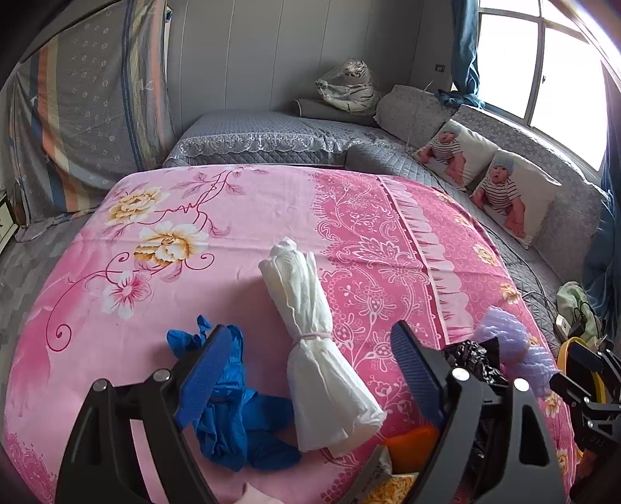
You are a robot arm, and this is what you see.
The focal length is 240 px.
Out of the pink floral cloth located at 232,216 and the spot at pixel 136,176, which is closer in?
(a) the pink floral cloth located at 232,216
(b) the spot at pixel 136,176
a
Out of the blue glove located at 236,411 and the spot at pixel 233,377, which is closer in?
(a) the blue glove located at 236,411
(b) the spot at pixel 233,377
a
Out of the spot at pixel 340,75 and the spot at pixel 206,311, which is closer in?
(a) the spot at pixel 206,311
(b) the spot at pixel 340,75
a
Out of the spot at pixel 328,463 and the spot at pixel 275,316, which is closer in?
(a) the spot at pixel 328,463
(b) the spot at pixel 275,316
a
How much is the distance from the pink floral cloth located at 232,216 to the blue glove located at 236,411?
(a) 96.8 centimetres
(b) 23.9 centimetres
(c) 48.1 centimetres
b
